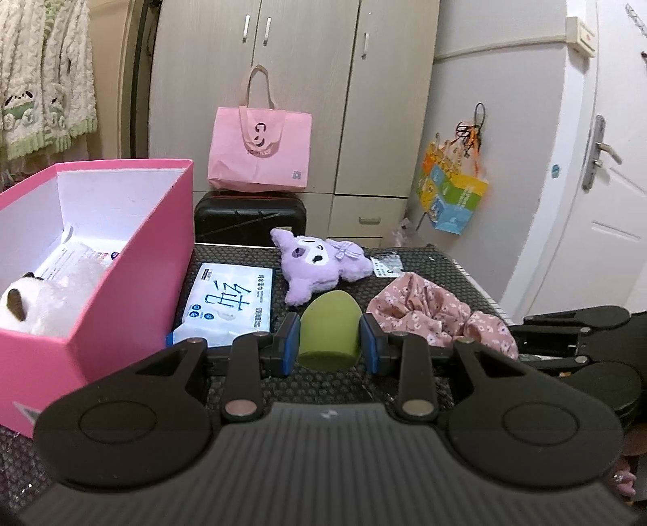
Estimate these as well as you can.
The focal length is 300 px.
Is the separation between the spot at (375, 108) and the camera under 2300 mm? Yes.
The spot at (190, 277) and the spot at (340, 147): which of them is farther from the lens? The spot at (340, 147).
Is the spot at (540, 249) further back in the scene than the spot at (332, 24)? No.
